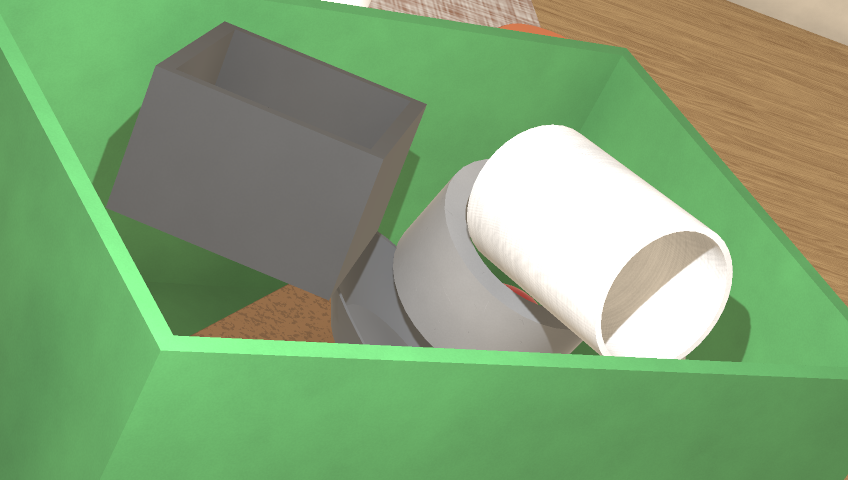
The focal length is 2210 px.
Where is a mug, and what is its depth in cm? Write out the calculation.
Location: (586, 236)
Edge pixels: (484, 166), (709, 332)
Apparent size = sqrt((709 - 484)^2 + (332 - 166)^2) = 280 px
True size ≈ 12.5 cm
Distance = focal length * true size / apparent size = 2210 * 12.5 / 280 = 98.7 cm
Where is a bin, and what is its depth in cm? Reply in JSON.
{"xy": [265, 157], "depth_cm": 88.9}
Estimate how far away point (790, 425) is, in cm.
95.9
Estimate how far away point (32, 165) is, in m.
0.84
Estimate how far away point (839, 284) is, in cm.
320.0
